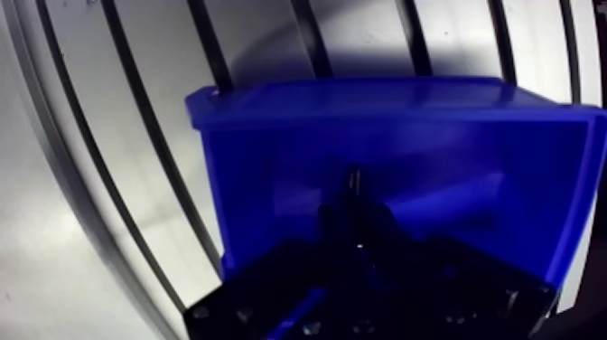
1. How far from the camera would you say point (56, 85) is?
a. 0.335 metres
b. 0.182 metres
b
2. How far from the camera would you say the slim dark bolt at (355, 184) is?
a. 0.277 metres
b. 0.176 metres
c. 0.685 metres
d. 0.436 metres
b
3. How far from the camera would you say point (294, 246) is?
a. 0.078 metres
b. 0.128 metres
b
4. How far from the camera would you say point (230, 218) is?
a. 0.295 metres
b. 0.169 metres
b
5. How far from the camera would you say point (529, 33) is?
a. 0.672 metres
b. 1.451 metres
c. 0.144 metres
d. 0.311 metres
c
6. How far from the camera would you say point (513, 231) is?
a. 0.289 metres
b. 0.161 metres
b
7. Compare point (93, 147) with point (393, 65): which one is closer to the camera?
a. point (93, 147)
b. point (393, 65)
b
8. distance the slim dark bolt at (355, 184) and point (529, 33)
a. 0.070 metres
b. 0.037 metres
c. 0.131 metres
c
